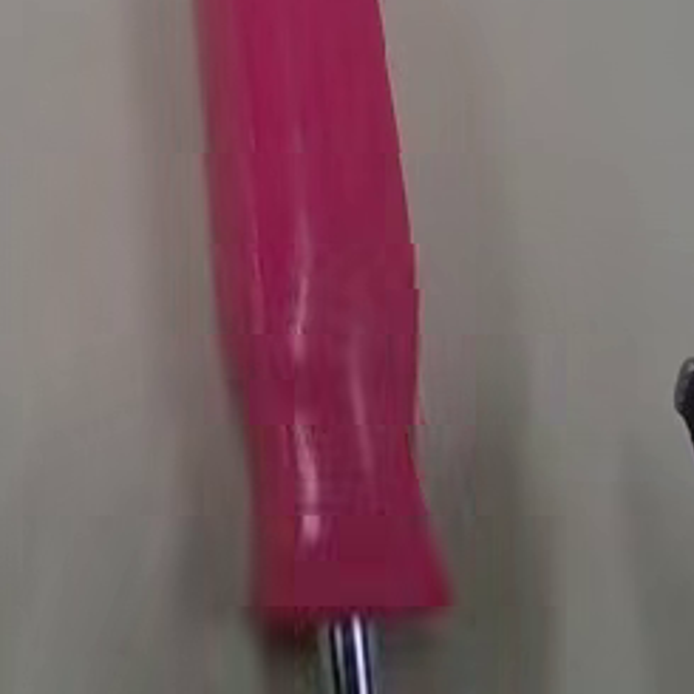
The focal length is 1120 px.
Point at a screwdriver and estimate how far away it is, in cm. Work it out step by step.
Pixel: (315, 318)
Opposite edges: (243, 418), (415, 399)
Size in the image = √((415 - 243)² + (418 - 399)²) = 173 px
Actual size ≈ 1.7 cm
Depth = focal length × actual size / size in the image = 1120 × 1.7 / 173 = 11.0 cm
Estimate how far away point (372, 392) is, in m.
0.11
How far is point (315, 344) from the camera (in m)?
0.11
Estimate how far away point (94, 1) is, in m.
0.14
